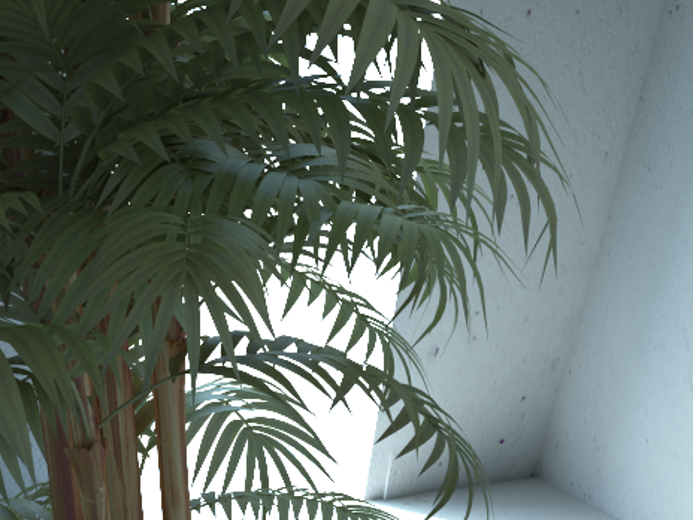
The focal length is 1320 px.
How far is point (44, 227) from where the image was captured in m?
0.98

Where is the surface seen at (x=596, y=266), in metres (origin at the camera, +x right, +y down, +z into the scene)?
(0.53, 0.01, 2.86)

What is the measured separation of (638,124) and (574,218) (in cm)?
26

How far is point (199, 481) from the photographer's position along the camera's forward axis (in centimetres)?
331

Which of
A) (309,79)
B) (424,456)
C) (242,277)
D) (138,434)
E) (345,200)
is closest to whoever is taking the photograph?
(242,277)

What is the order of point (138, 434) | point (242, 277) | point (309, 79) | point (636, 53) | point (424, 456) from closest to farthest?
point (242, 277) → point (309, 79) → point (138, 434) → point (636, 53) → point (424, 456)

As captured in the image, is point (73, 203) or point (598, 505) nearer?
point (73, 203)

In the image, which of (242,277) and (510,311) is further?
(510,311)

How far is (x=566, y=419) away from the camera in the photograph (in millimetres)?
3099

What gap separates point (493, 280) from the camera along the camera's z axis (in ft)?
9.27

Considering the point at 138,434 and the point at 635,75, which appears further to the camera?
the point at 635,75

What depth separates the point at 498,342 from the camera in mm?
2956

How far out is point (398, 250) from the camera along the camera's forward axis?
1.39 meters

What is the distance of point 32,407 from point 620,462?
80.5 inches

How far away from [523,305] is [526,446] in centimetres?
47

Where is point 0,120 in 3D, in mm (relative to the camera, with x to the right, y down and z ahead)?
(-297, -119, 1117)

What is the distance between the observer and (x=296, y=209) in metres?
0.97

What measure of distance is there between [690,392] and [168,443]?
1.64m

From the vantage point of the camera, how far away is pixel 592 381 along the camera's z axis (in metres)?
2.95

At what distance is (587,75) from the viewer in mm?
2531

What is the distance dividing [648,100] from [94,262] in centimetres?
192

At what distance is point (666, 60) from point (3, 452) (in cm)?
180

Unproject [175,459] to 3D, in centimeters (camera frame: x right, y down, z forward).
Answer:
(-14, 17, 112)
